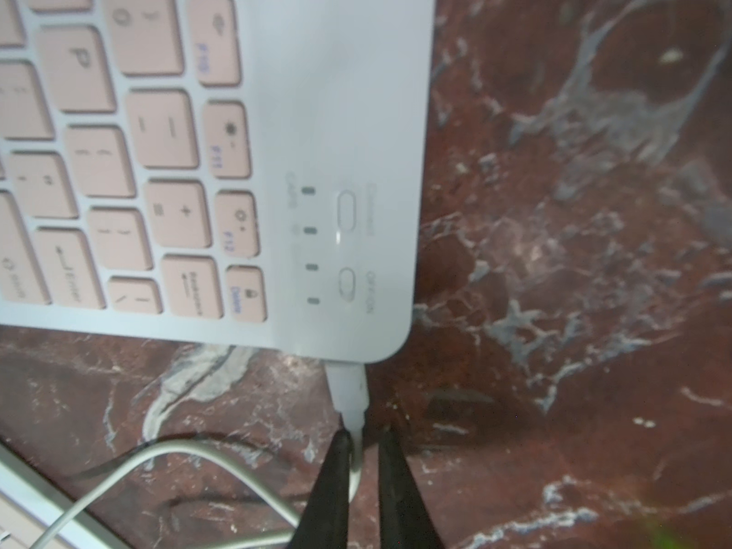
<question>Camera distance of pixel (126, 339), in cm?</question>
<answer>It's about 9.3 centimeters away.</answer>
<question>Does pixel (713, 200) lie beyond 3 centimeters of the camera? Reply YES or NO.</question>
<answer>YES</answer>
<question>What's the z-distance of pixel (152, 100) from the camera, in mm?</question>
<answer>Its depth is about 63 millimeters.</answer>
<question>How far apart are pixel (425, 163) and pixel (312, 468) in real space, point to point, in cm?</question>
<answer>Roughly 9.6 centimeters.</answer>
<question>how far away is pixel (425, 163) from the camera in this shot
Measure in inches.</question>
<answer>It's 2.6 inches away.</answer>
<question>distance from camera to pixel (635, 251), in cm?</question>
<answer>7.0 centimeters.</answer>
